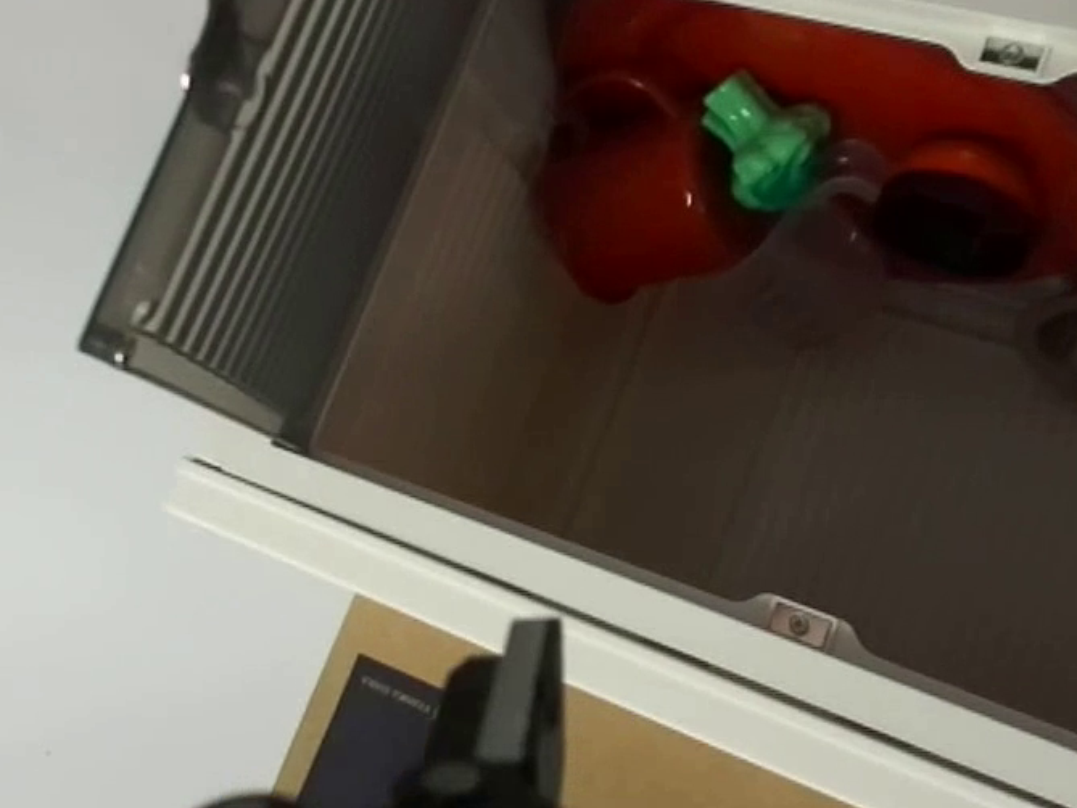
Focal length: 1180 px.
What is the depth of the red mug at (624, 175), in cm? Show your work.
True span ≈ 10.0 cm
Endpoints: (573, 87), (684, 278)
Apparent span = √((684 − 573)² + (278 − 87)²) = 221 px
Distance = focal length × true span ÷ apparent span = 1180 × 10.0 ÷ 221 = 53.4 cm
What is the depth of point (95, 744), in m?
0.761
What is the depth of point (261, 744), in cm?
73.3
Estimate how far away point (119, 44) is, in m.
0.844
